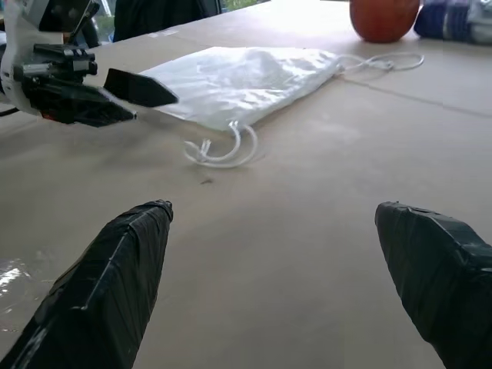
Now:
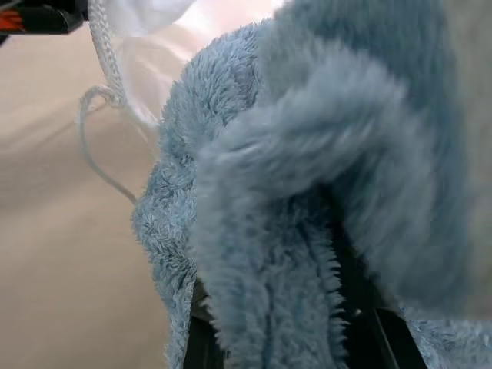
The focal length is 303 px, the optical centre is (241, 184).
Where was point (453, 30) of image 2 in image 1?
out of view
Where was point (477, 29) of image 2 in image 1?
out of view
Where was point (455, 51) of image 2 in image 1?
out of view
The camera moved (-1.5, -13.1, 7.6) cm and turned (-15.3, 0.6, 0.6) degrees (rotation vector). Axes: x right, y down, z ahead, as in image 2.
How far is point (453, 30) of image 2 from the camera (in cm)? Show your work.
Same point in image 1: out of view, so can't triangulate
Depth ~ 5.5 cm
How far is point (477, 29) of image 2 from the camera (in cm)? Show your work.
Same point in image 1: out of view, so can't triangulate
Depth ~ 5.5 cm
